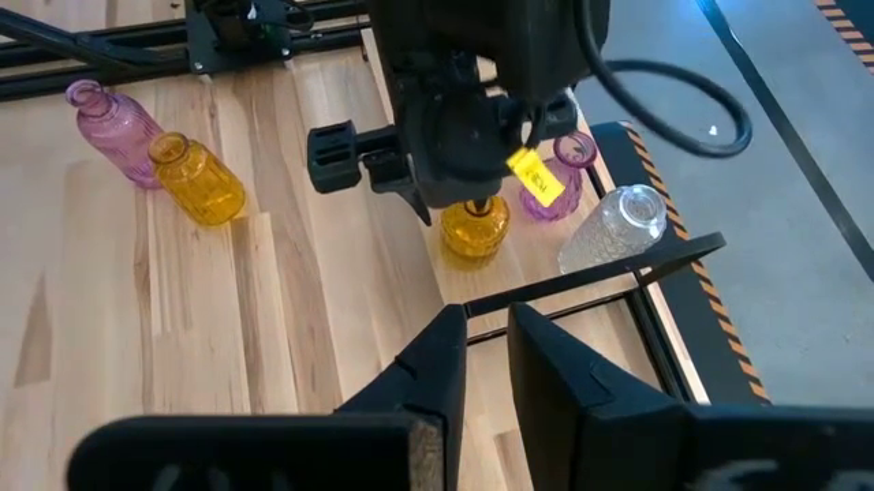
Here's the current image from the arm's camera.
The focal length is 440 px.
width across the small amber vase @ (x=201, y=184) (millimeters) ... 59
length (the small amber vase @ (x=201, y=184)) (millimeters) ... 109
